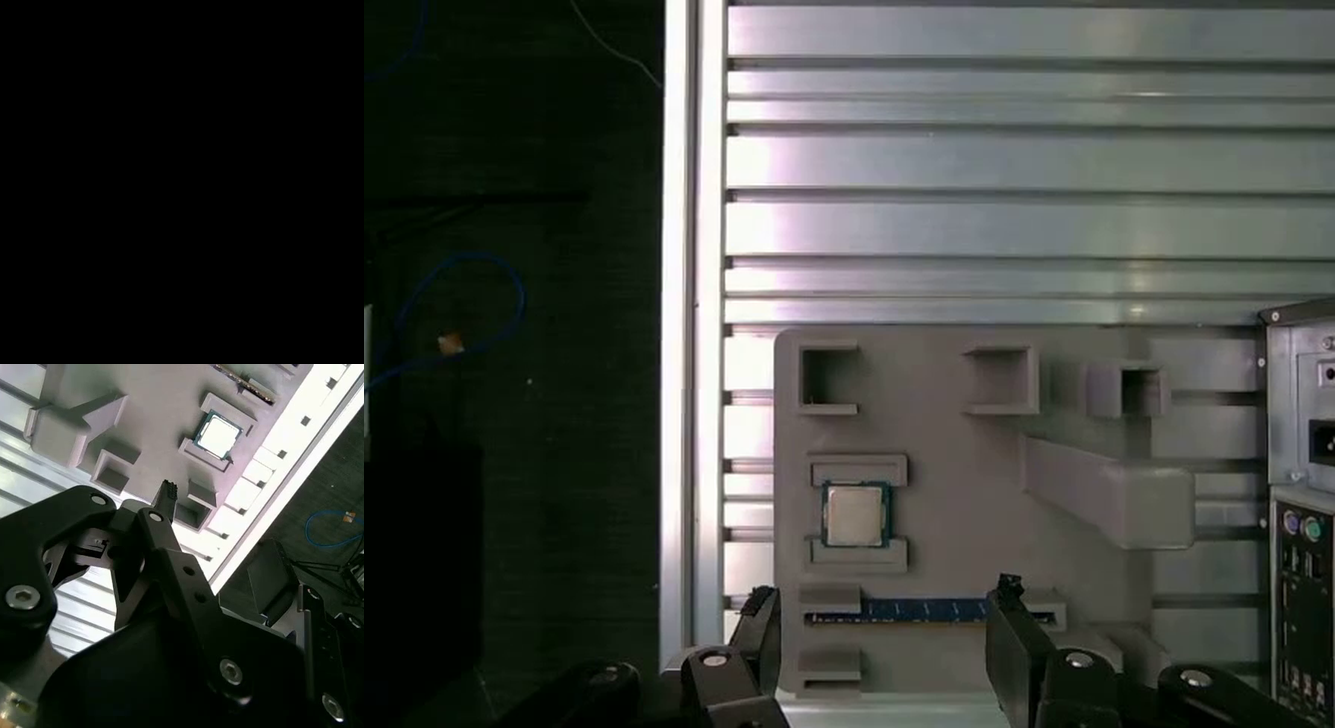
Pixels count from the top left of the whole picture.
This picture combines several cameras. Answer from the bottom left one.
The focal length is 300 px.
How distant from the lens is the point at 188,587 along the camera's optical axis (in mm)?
83

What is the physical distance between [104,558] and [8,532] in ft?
0.124

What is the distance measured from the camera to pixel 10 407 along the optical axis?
315 mm

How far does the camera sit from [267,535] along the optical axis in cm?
135.0

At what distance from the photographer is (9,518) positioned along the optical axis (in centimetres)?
8.2

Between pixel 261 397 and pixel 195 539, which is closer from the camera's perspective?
pixel 261 397

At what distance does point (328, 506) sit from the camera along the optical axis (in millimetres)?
1259

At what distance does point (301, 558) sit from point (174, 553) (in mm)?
1436

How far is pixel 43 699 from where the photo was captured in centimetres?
5.5

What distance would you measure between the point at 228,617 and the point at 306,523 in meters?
1.350

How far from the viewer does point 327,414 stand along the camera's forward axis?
29.8cm

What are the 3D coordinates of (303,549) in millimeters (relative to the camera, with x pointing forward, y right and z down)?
(1381, 571, 16)

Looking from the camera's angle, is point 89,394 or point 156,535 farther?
point 89,394

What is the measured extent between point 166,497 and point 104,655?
0.094 meters

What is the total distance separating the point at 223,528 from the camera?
14.87 inches

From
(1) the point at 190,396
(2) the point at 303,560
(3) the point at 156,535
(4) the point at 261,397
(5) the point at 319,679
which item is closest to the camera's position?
(5) the point at 319,679

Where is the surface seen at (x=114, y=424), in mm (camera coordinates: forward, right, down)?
(310, -69, -125)
